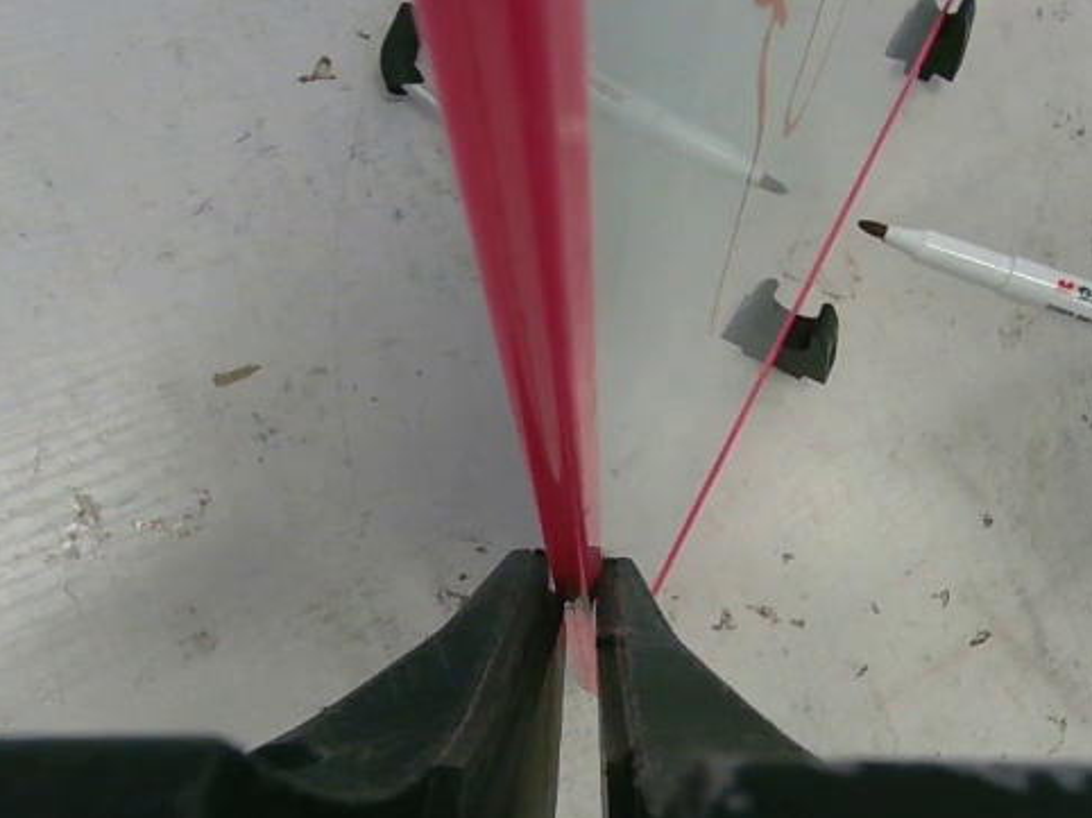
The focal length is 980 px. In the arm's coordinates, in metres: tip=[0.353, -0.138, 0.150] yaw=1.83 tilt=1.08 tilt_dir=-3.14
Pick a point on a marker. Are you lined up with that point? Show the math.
Marker: pixel (1018, 279)
Going straight down, the gripper lands at: (375, 583)
Gap right in the image ≈ 0.114 m
Gap up in the image ≈ 0.069 m
Image right, in the arm's axes = (cos(yaw), sin(yaw)) = (cos(1.83), sin(1.83)) = (-0.256, 0.967)
Image up, in the arm's axes = (-sin(yaw), cos(yaw)) = (-0.967, -0.256)
Move = gap right · image right + gap up · image up = 0.114 · (-0.256, 0.967) + 0.069 · (-0.967, -0.256) = (-0.096, 0.093) m
New position = tip + move = (0.353, -0.138) + (-0.096, 0.093) = (0.257, -0.045) m
Length of the move = √((-0.096)² + 0.093²) = 0.134 m
Lined up (within 0.02 m)? 0.134 ≥ 0.02, so no
